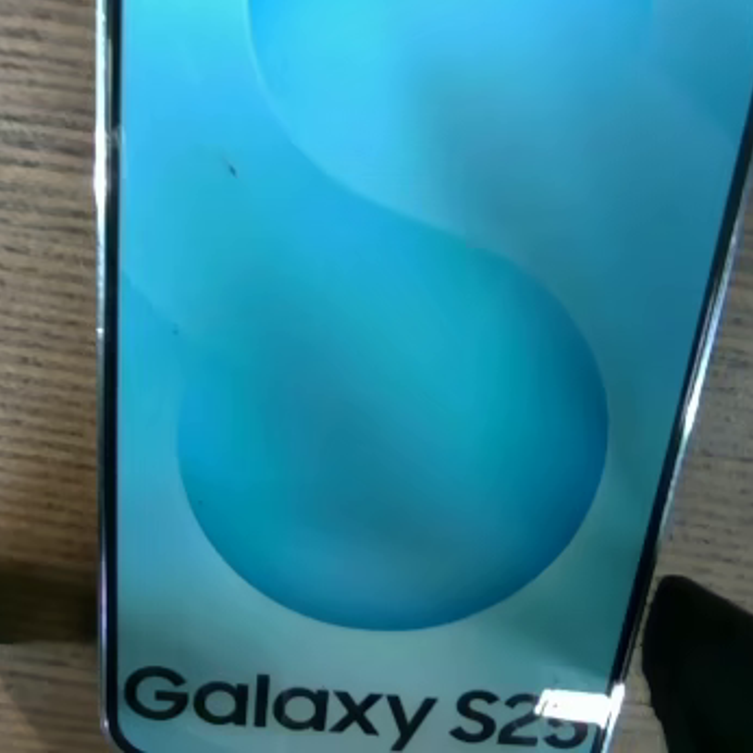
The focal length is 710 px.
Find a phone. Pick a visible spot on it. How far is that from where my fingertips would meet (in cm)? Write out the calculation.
Where the fingertips would meet: pixel (320, 613), depth: about 9.5 cm
Phone: pixel (425, 155), depth: about 7.6 cm
Ahead = object depth - fingertip depth = 7.6 - 9.5 = -1.9 cm
Right of the fingertips: about 1.1 cm
Down from the fingertips: about -5.6 cm
Distance = sqrt(ahead^2 + right^2 + down^2) = sqrt((-1.9)^2 + 1.1^2 + (-5.6)^2) = 6.0 cm
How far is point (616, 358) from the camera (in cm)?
8.3
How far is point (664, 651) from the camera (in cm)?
9.1
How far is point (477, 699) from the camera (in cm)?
9.5
